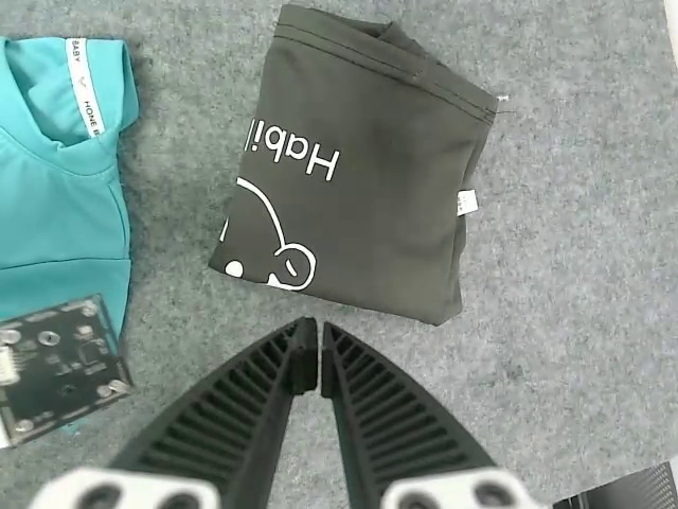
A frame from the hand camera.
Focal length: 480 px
### The spot at pixel (450, 152) — depth? Use cm. A rough figure will do.
31 centimeters.

### Give me the range from the camera to the spot at pixel (153, 361). Use cm. A rough figure will do.
28 centimeters.

### Measure the straight-line distance from the spot at pixel (445, 445) to the spot at pixel (450, 152). Use cm. A rough figure will do.
24 centimeters.

### From where this photo was taken, how far away is the spot at pixel (233, 282)? Use cm. A rough figure will do.
29 centimeters.

### At what distance from the camera does the spot at pixel (445, 445) appear? Use cm. A rough figure will do.
9 centimeters.

### So how far away from us is the spot at pixel (289, 227) in this picture? Use cm. A rough figure will do.
28 centimeters.

